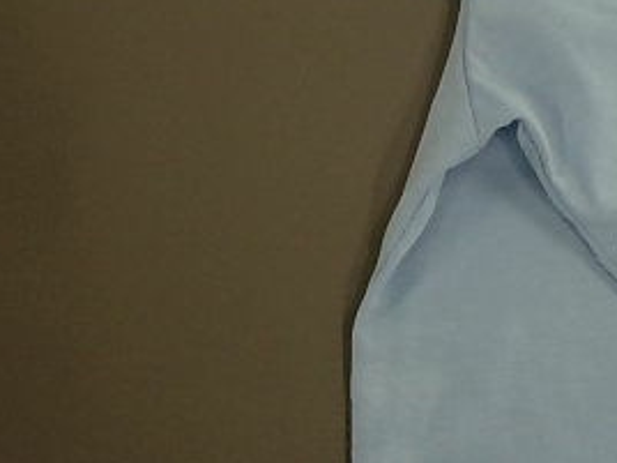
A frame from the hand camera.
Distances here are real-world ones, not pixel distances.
distance between the spot at pixel (480, 372) and the spot at pixel (592, 146) - 3.5 inches
the spot at pixel (249, 109) range from camera - 14.2 inches
distance camera to the spot at pixel (480, 372) - 14.2 inches
the spot at pixel (77, 88) depth value - 14.0 inches
the spot at pixel (592, 146) camera range - 14.5 inches
the spot at pixel (224, 344) camera range - 13.9 inches
distance from the spot at pixel (33, 448) to the spot at pixel (77, 88) - 4.4 inches
